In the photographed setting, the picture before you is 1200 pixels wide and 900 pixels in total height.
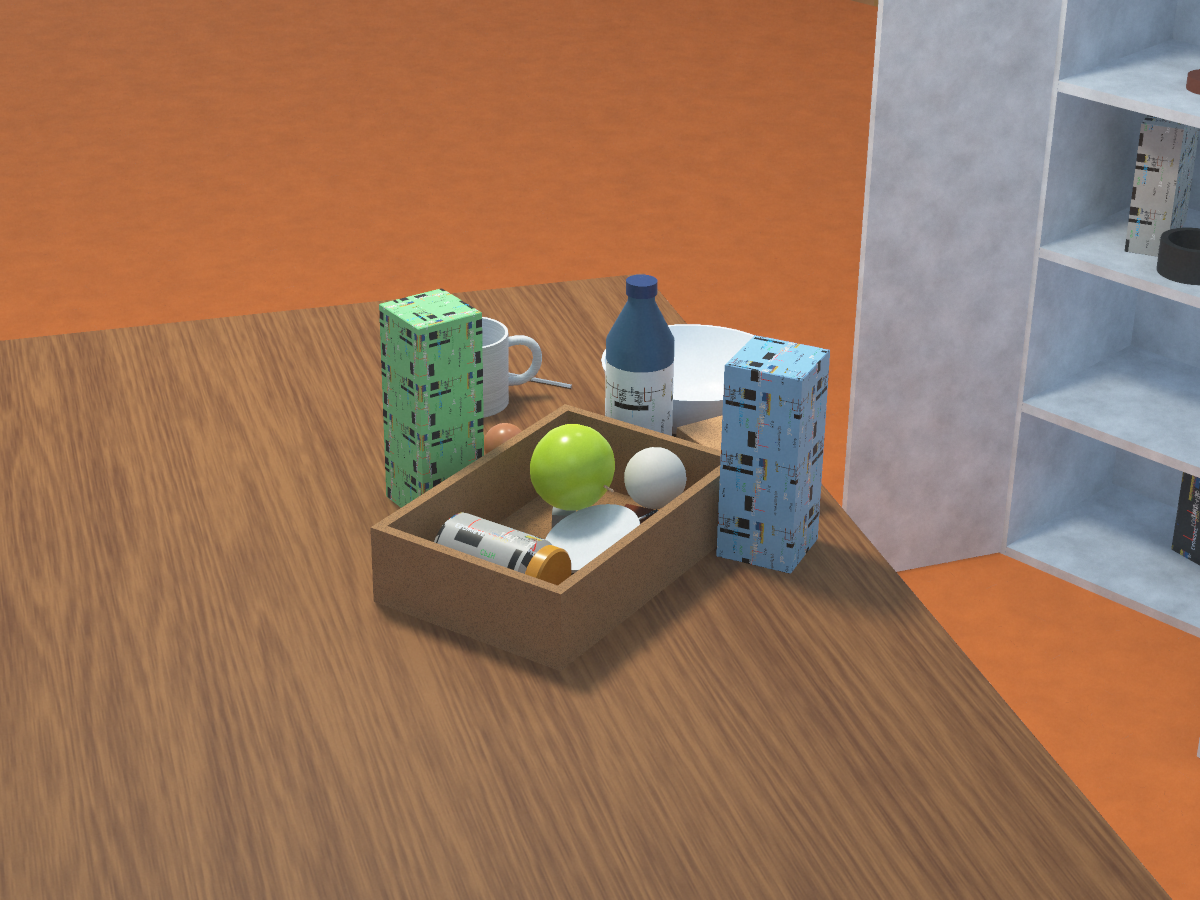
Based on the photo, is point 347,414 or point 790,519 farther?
point 347,414

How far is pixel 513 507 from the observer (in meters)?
2.03

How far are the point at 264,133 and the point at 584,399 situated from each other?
9.759 ft

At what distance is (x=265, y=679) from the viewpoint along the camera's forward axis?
5.833 feet

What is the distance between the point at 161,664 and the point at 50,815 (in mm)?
215

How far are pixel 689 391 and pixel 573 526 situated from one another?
14.49 inches

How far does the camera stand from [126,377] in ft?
7.55

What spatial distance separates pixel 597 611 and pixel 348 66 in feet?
12.92

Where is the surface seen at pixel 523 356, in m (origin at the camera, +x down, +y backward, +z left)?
(-0.103, -2.361, 0.084)

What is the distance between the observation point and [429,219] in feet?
14.96

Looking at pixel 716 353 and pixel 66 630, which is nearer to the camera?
pixel 66 630

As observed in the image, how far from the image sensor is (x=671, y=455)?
194.9 centimetres

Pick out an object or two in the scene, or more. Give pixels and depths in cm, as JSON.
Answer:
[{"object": "bottle", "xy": [640, 361], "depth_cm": 203.6}]

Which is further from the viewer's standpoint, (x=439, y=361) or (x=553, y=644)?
(x=439, y=361)

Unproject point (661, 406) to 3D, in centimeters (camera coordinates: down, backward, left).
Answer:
(-4.2, -206.6, -5.9)

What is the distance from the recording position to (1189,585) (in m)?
3.19

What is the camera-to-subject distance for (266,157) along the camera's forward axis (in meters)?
4.90

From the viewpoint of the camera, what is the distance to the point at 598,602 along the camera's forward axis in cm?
181.9
